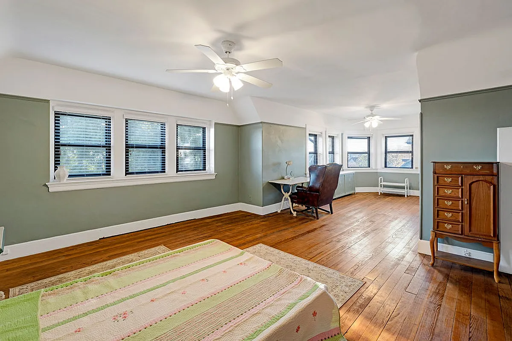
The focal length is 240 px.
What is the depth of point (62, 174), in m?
3.533
